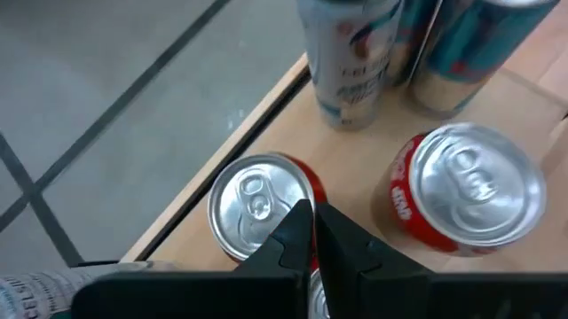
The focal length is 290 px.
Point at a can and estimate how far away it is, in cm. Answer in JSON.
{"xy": [468, 186], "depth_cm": 12.2}
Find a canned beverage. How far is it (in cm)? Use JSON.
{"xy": [482, 27], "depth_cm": 15.3}
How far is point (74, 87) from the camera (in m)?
1.519
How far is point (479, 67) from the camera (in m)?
0.182
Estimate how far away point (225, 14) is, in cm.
145.1
